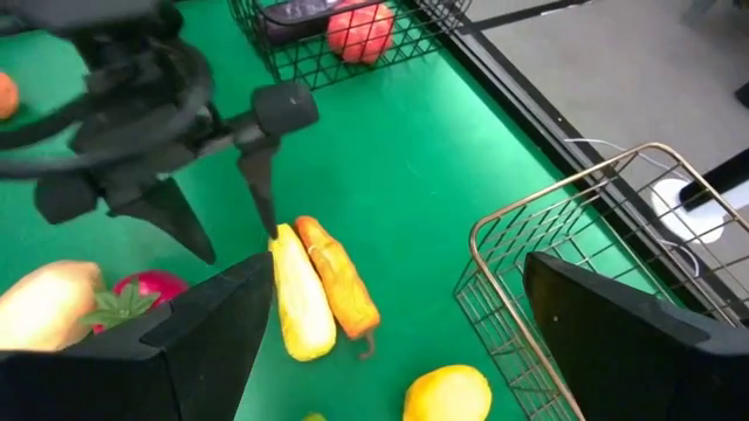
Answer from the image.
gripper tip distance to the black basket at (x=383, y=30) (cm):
40.8
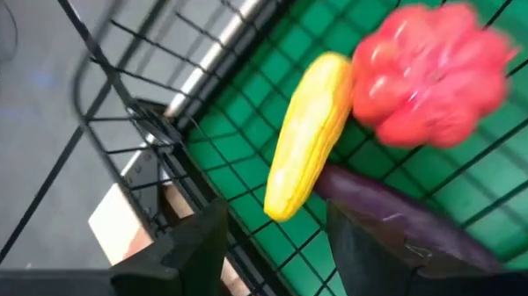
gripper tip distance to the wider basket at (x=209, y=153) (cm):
18.5
